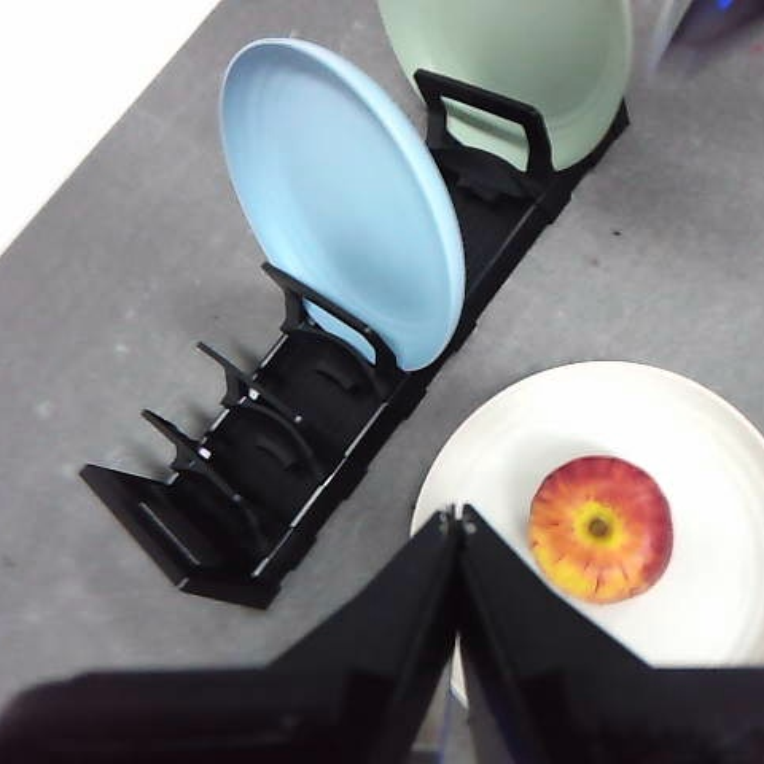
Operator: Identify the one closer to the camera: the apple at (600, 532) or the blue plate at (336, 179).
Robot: the apple
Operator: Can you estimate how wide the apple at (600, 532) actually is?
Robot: around 6.5 cm
